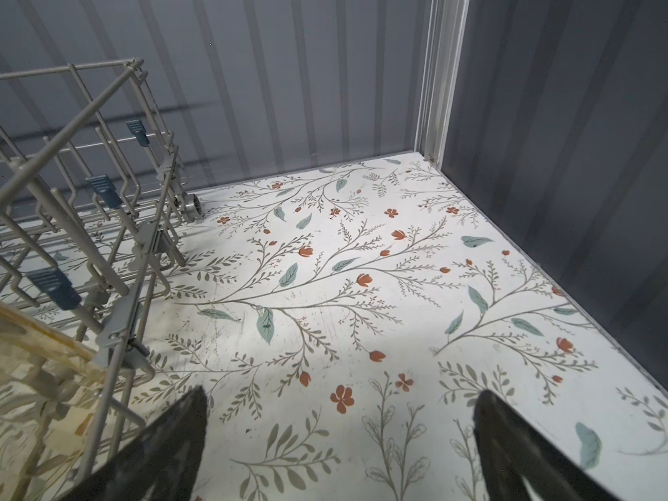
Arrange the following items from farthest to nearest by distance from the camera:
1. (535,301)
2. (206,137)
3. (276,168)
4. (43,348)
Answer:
(276,168)
(206,137)
(535,301)
(43,348)

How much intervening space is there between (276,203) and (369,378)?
0.245 metres

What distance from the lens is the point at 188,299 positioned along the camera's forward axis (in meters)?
0.269

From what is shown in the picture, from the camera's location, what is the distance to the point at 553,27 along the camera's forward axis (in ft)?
0.849

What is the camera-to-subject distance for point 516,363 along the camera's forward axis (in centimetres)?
20.6

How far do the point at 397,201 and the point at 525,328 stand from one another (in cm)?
19.7

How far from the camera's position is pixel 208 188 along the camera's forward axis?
0.446 metres

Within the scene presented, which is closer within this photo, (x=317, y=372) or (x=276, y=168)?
(x=317, y=372)

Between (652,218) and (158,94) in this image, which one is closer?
(652,218)

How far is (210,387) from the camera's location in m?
0.209

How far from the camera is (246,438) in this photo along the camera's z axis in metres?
0.184

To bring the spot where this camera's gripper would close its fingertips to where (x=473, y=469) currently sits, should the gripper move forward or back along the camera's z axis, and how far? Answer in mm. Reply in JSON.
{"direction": "forward", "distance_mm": 68}

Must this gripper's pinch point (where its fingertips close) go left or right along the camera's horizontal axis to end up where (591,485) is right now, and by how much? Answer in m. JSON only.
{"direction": "right", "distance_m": 0.050}

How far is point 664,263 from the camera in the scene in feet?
0.683

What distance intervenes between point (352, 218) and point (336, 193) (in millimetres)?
59

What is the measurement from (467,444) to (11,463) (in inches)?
10.47

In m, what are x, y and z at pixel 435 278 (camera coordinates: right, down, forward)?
(0.098, 0.025, 0.267)

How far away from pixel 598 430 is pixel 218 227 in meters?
0.377

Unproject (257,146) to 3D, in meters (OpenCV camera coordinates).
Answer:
(-0.117, -0.149, 0.434)

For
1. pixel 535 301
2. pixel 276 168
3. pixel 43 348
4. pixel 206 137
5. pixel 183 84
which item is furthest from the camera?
pixel 276 168

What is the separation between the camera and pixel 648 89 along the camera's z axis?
0.198m

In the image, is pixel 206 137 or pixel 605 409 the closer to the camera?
pixel 605 409

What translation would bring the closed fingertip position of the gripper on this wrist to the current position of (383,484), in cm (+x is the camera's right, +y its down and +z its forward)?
(2.5, 7.6, 6.6)

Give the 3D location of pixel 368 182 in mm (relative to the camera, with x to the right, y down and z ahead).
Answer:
(49, -91, 396)

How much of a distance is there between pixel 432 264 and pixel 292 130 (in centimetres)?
28.8

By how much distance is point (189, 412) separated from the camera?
3.22 inches

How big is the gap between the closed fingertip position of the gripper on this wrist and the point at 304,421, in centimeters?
11.1
